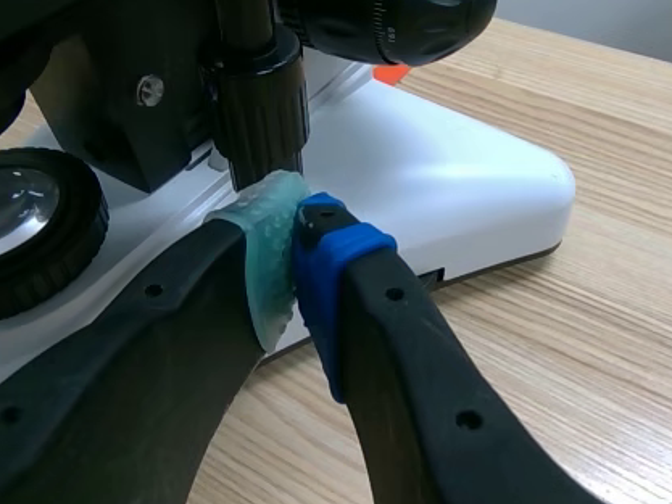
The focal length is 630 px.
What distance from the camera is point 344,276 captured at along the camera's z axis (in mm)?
101

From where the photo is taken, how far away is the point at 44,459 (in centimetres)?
6.4

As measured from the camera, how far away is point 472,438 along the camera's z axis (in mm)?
66

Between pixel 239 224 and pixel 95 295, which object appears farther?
pixel 95 295

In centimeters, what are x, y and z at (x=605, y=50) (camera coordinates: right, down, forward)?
(17.2, -12.9, 38.8)

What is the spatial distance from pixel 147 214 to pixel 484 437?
0.162m

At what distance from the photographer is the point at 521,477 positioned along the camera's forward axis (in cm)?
6.2

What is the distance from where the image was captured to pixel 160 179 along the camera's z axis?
210mm

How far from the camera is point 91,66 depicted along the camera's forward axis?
16.7 centimetres

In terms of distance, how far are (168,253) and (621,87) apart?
33.8cm

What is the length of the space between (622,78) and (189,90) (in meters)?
0.281

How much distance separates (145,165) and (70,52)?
0.143ft

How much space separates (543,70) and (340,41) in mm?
224

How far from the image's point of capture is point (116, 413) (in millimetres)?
77

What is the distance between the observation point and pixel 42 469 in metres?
0.063

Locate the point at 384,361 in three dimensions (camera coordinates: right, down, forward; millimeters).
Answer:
(6, 14, 82)

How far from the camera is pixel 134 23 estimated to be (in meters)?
0.165

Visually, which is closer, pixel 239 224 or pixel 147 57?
pixel 239 224

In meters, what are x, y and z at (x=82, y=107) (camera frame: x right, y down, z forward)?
(-0.076, -0.044, 0.189)

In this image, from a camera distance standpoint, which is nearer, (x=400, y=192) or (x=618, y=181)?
(x=400, y=192)

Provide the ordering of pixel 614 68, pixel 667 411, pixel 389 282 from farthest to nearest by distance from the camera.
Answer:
pixel 614 68 → pixel 667 411 → pixel 389 282

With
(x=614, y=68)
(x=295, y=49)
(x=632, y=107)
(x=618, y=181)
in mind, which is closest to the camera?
(x=295, y=49)

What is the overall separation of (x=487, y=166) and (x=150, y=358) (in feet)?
0.618
